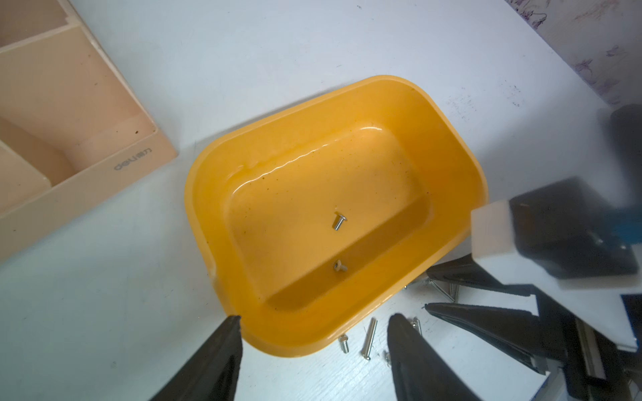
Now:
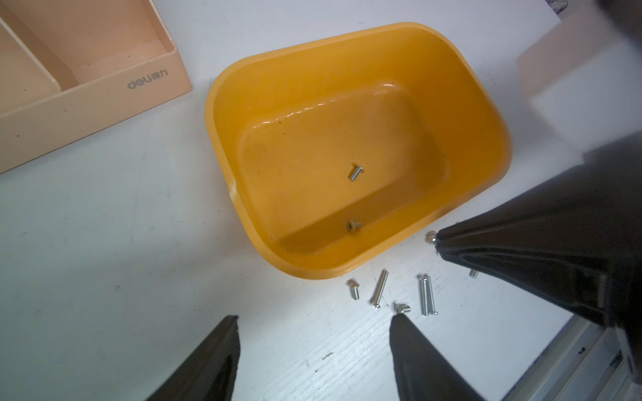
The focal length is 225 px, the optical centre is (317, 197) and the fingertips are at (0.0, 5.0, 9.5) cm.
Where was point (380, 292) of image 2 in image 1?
[370, 342]
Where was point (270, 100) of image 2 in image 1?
[251, 163]
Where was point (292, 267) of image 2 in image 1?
[272, 347]
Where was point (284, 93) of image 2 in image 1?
[265, 154]
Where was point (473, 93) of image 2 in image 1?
[447, 137]
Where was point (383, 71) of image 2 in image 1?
[362, 117]
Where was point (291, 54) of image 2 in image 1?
[266, 124]
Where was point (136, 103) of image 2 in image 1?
[124, 180]
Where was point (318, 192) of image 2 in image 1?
[303, 246]
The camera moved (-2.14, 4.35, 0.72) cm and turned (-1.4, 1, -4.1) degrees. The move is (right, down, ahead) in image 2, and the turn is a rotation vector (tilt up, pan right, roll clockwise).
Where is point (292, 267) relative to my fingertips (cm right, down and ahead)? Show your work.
Same point in image 1: (272, 347)
Lens distortion: small, but non-square pixels can throw off triangulation
Depth ≈ 13.6 cm
Right of the camera ≈ -1.5 cm
Down from the camera ≈ 4.0 cm
Offset = (right, down, depth) - fingertips = (-1.5, 4.0, 13.6) - (0.0, 5.0, 9.5) = (-1.5, -1.0, 4.1) cm
If I closed now, would that point be between the fingertips? no
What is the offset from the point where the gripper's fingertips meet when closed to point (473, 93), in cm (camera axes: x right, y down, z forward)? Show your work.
Same point in image 1: (447, 137)
Lens distortion: small
Corrected for the turn = (447, 137) rotated by (1.4, -1, 4.1) degrees = (447, 141)
Parallax in y = 141 - 93 = 48 px
Pixels from centre = 141 - 197 = -56 px
Depth = (focal length × move down - pixels from centre × move ahead) / parallax = (225 × 4.35 - (-56) × 0.72) / 48 = (978.75 - (-40.32)) / 48 = 1019.07 / 48 = 21.2 cm
Right of the camera ≈ 14.7 cm
Down from the camera ≈ -9.3 cm
Offset = (right, down, depth) - fingertips = (14.7, -9.3, 21.2) - (0.0, 5.0, 9.5) = (14.7, -14.3, 11.7) cm
If I closed now, would that point be between the fingertips? no
